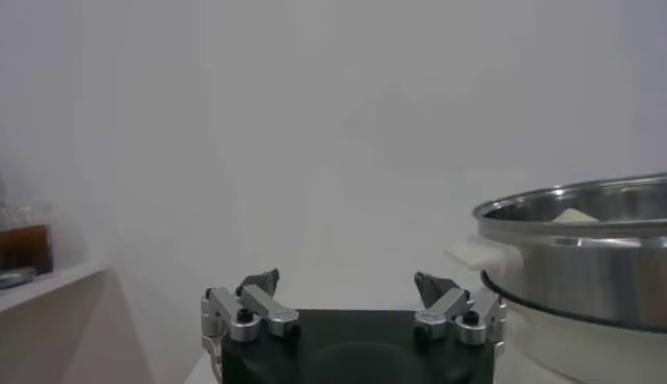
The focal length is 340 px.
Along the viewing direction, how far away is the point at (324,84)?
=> 643 millimetres
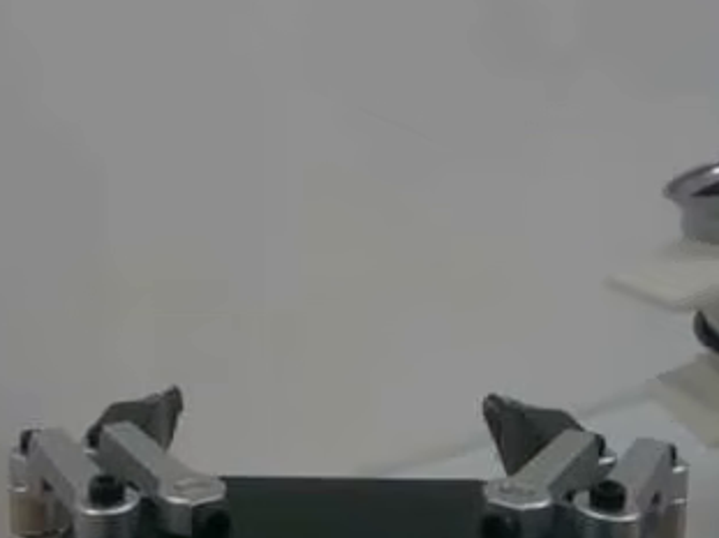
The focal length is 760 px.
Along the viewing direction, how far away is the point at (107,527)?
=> 141 millimetres
